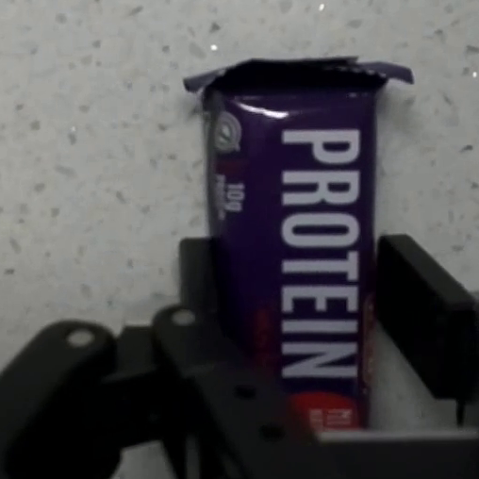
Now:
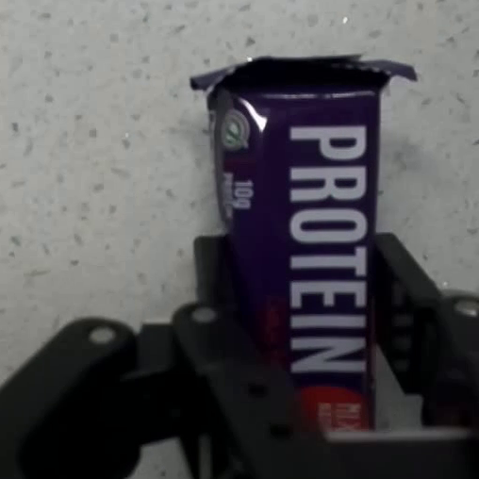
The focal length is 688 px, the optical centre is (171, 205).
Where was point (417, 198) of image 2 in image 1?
[397, 209]
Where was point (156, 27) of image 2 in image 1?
[109, 8]
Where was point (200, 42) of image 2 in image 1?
[158, 26]
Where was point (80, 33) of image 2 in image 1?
[23, 11]
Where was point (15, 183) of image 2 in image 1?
out of view
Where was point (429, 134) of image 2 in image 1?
[412, 138]
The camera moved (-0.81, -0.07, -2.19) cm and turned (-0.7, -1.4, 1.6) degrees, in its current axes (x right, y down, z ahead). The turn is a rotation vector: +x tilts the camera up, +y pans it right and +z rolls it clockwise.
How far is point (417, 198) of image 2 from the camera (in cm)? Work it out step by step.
Match in image 1: (397, 209)
Lens distortion: small
Corrected for the turn = (397, 209) rotated by (0.7, 1.4, -1.6) degrees = (416, 194)
Parallax in y = 194 - 198 = -4 px, too small to triangulate
Estimated depth ~ 18.9 cm
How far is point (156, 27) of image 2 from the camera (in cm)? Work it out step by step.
Match in image 1: (109, 8)
Lens distortion: small
Corrected for the turn = (109, 8) rotated by (0.7, 1.4, -1.6) degrees = (120, 1)
Parallax in x = 120 - 156 = -36 px
Pixels from centre = 120 - 171 = -51 px
Depth = (focal length * move right - pixels from centre * move ahead) / parallax = (688 * (-0.81) - (-51) * (-2.19)) / (-36) = (-557.28 - 111.69) / (-36) = -668.97 / (-36) = 18.6 cm
